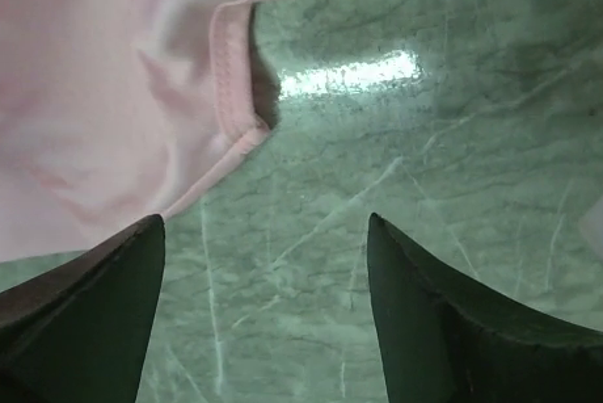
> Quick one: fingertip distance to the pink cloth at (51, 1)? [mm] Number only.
140
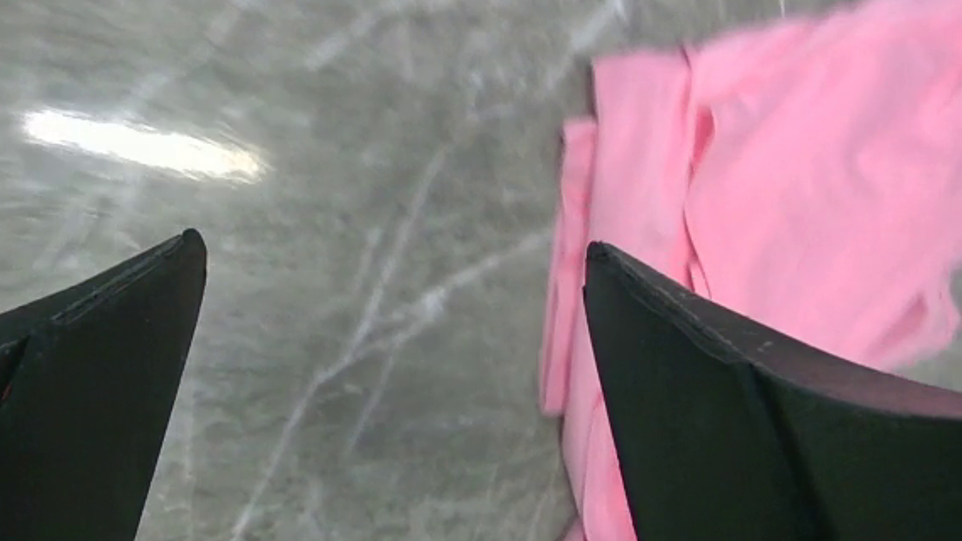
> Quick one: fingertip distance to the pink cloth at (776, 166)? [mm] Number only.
301
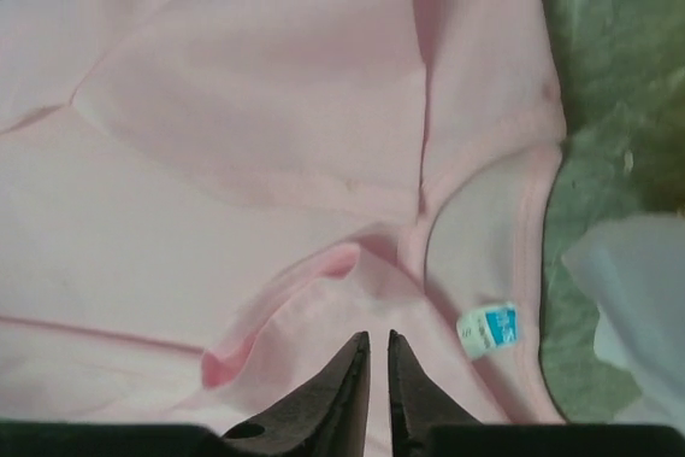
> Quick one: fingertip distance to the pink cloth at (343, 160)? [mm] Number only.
102
